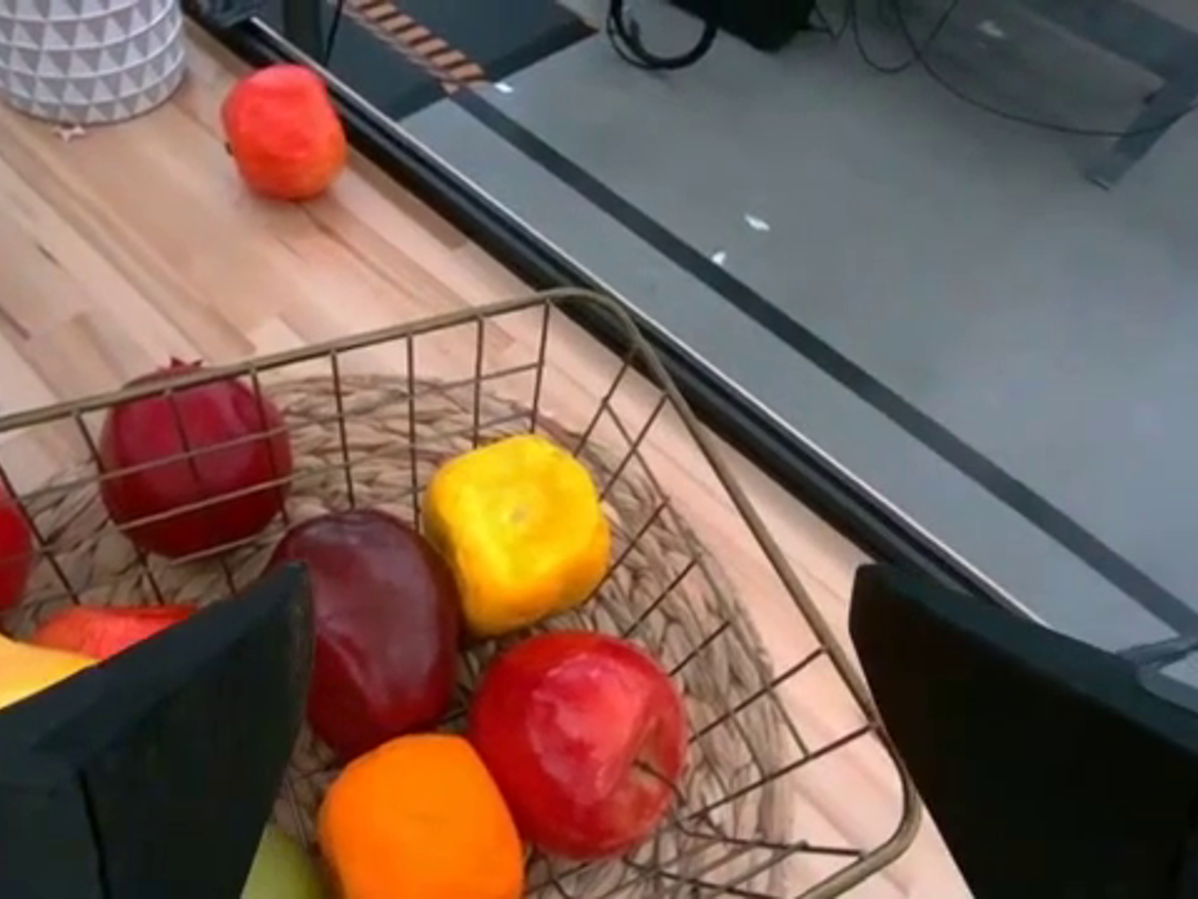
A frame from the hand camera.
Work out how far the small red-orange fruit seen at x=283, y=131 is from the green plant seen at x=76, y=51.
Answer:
139mm
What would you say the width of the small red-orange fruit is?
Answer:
68mm
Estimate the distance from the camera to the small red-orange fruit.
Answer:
467mm
